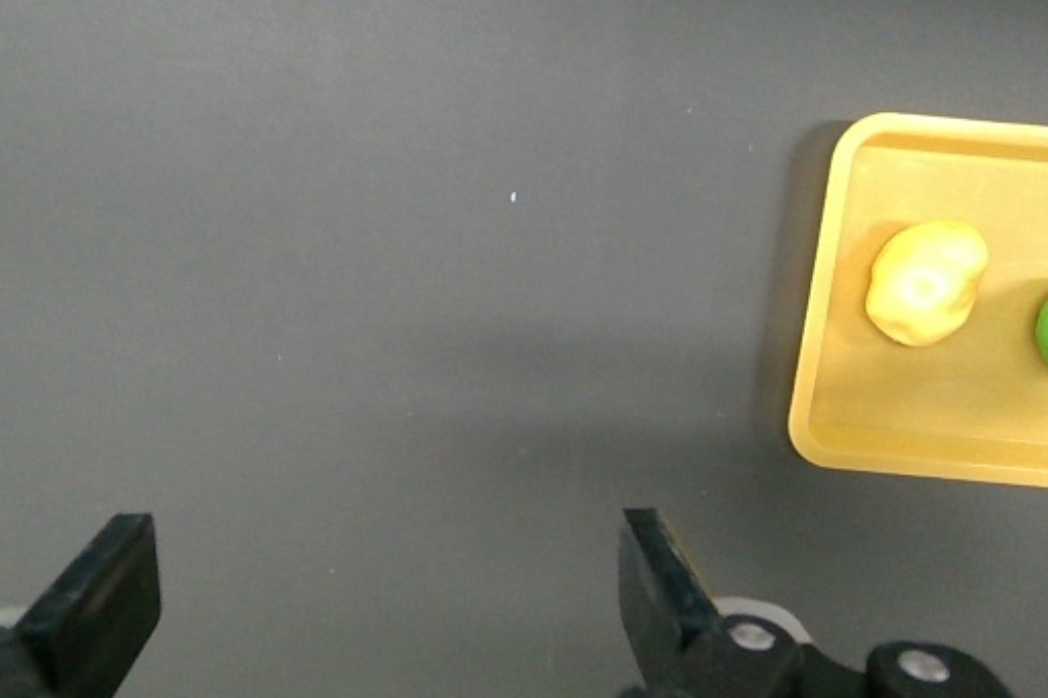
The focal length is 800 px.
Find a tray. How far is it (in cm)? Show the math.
Pixel: (973, 406)
Edges: (937, 474), (968, 122)
Size in pixels = sqrt((968 - 937)^2 + (474 - 122)^2) = 353 px
True size: about 26.4 cm
Depth = focal length * true size / size in pixels = 800 * 26.4 / 353 = 59.8 cm
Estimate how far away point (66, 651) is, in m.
0.12
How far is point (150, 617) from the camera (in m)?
0.15
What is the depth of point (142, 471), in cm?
64.1
